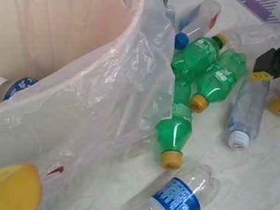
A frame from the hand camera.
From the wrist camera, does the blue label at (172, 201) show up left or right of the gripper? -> Left.
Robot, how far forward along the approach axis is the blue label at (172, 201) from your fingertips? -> About 18.8 cm.
